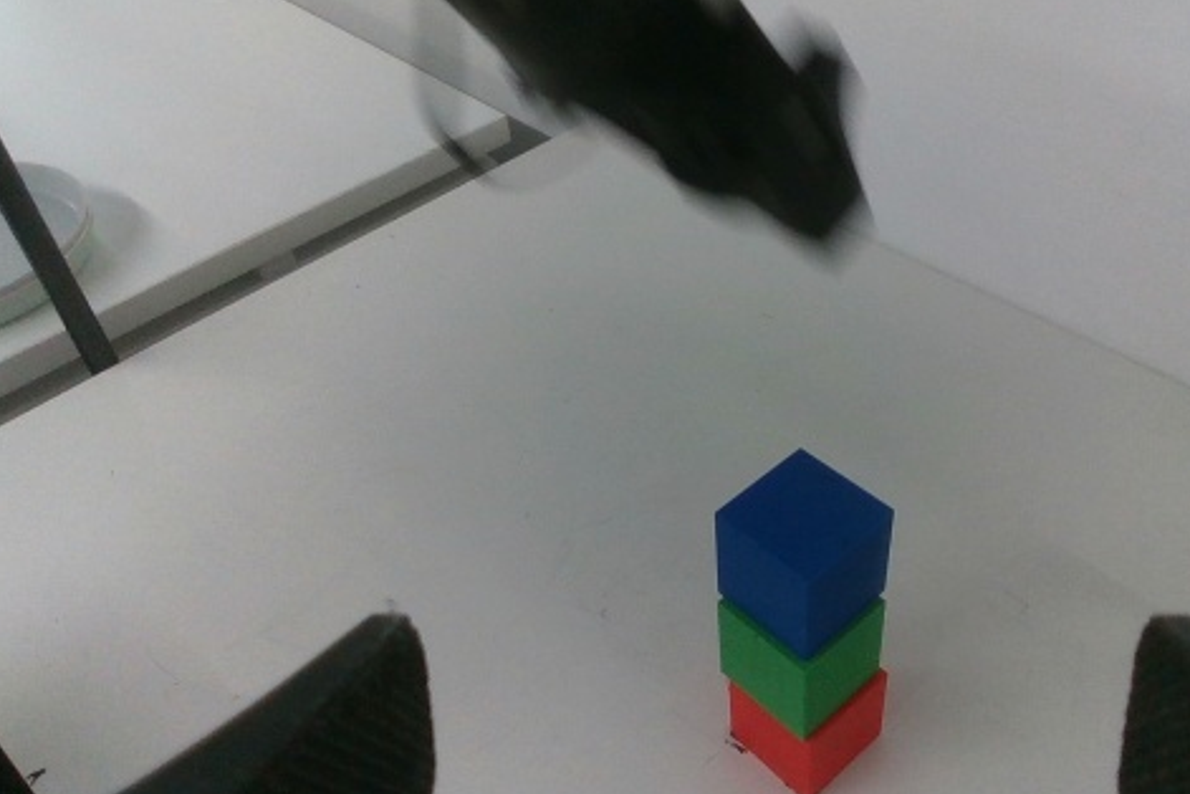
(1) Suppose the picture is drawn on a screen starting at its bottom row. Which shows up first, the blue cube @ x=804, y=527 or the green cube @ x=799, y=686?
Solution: the green cube
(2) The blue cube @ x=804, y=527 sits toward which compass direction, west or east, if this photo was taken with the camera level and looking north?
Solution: east
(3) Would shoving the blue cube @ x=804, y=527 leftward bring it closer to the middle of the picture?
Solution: yes
